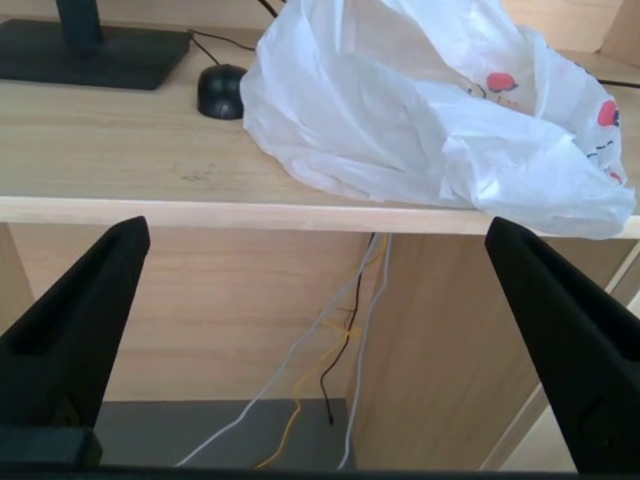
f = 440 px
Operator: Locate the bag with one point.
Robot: (436, 107)
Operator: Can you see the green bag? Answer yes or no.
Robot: No
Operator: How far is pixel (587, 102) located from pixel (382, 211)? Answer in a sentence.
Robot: distance from pixel (587, 102) to pixel (382, 211) is roughly 21.5 centimetres
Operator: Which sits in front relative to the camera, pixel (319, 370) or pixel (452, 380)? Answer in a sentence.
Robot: In the depth comparison of pixel (319, 370) and pixel (452, 380), the closer one is pixel (452, 380).
